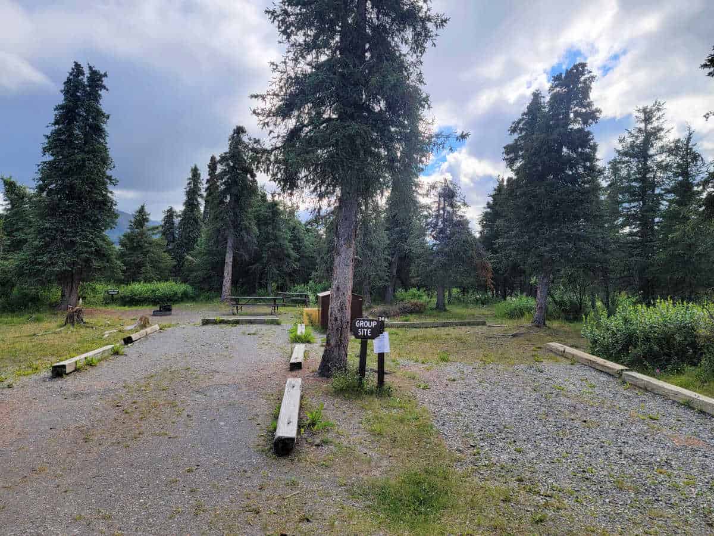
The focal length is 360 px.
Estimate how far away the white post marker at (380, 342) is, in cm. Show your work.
Edge pixels: (384, 332), (384, 353)
Physical size across the view: about 36.3 cm
Size in the image = 353 - 332 = 21 px
Distance from the camera = focal length * physical size / size in the image = 360 * 36.3 / 21 = 622.3 cm
